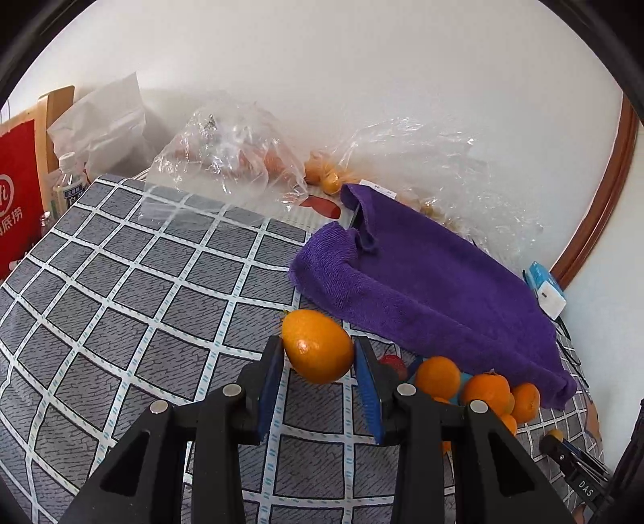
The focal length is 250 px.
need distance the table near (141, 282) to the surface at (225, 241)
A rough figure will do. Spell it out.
Three inches

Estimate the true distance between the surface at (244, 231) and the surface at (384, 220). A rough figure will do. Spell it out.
Seven inches

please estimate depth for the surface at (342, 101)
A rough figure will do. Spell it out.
Fourteen inches

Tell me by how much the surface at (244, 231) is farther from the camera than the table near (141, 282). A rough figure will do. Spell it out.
Three inches

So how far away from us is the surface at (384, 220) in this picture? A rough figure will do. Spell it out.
Twelve inches

